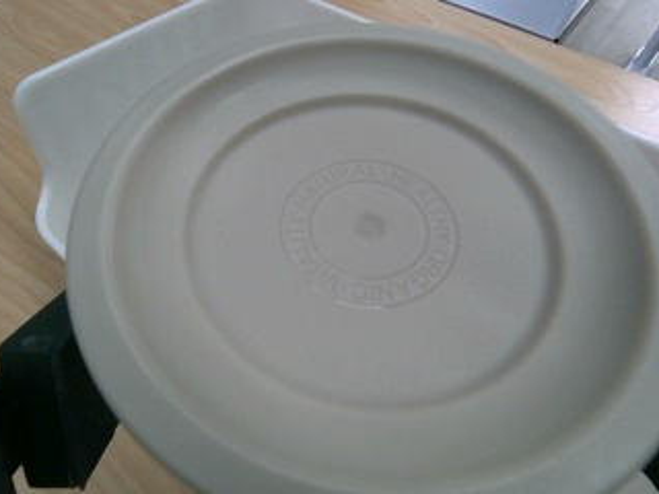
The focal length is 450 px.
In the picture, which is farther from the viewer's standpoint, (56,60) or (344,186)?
(56,60)

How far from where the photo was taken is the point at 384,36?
0.089 meters

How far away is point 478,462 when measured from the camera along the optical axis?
0.059 metres

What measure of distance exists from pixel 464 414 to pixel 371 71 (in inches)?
2.57

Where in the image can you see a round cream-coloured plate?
(379, 262)

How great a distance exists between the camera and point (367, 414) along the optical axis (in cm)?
6.3

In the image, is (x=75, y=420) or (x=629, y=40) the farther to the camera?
(x=629, y=40)

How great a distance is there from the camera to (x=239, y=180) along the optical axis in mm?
81

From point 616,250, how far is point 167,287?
0.237ft

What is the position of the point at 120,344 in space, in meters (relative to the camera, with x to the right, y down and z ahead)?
(-0.029, 0.013, 0.060)

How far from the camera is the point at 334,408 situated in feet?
0.207

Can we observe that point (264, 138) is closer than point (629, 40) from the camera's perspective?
Yes

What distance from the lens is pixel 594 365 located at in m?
0.067

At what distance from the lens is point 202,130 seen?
0.082 meters

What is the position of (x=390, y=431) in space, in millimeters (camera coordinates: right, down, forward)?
(8, 25, 61)

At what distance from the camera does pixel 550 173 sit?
0.083 metres

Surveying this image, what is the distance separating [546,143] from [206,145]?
0.205ft
